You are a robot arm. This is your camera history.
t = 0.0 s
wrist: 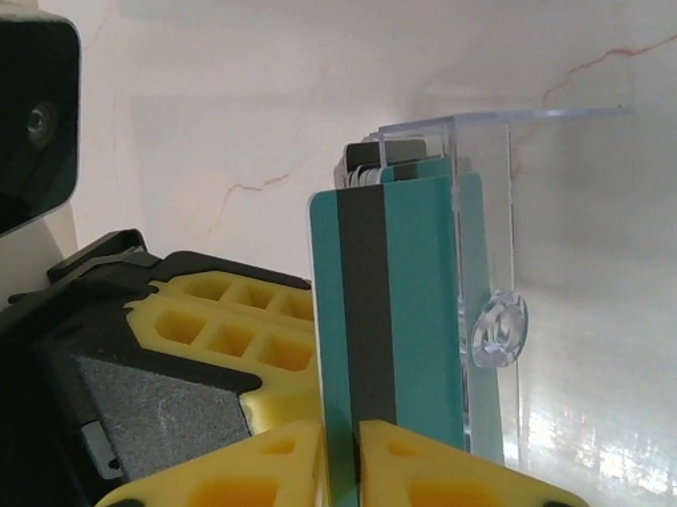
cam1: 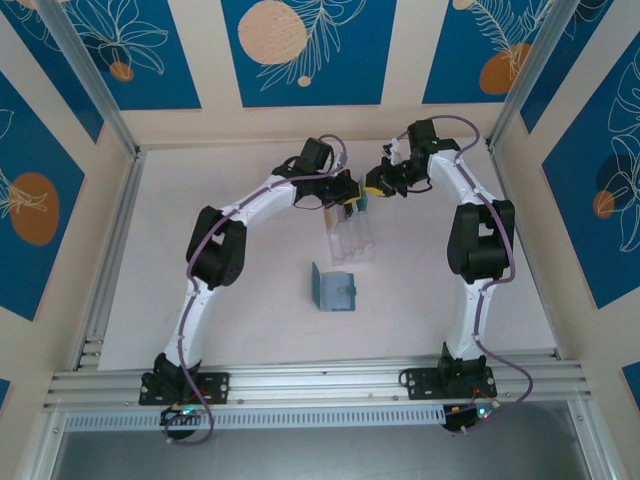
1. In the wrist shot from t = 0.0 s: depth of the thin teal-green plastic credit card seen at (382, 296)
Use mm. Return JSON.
{"answer_mm": 95}
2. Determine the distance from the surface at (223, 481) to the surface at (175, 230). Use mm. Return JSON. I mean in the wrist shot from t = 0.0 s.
{"answer_mm": 397}
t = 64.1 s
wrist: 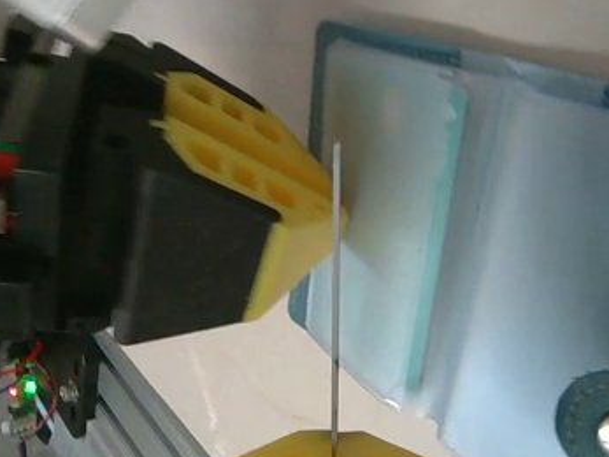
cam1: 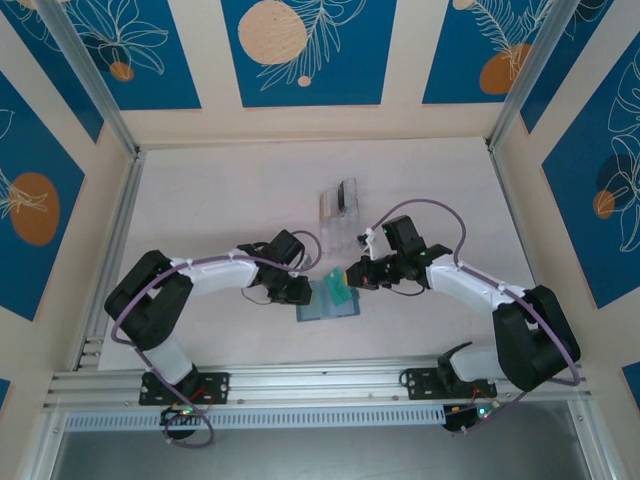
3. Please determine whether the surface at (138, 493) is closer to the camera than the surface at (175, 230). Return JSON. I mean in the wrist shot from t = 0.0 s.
{"answer": true}
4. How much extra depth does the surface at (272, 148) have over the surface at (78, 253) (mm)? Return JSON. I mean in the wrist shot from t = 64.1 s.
{"answer_mm": 28}
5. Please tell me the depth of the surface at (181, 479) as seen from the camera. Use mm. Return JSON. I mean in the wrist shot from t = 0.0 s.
{"answer_mm": 68}
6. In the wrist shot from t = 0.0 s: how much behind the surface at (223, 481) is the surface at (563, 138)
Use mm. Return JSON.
{"answer_mm": 116}
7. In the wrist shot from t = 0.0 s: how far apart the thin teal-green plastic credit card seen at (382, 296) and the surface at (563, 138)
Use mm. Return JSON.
{"answer_mm": 126}
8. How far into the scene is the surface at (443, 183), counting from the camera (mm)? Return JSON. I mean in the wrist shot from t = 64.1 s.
{"answer_mm": 177}
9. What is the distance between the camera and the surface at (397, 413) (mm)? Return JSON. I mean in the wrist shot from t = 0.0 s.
{"answer_mm": 100}
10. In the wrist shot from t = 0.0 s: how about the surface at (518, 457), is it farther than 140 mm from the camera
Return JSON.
{"answer": true}
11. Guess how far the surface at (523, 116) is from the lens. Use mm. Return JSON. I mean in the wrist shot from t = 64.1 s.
{"answer_mm": 159}
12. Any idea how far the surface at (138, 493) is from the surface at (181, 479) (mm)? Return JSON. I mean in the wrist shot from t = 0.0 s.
{"answer_mm": 5}
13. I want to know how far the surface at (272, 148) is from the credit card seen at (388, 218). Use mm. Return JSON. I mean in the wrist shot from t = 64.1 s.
{"answer_mm": 40}
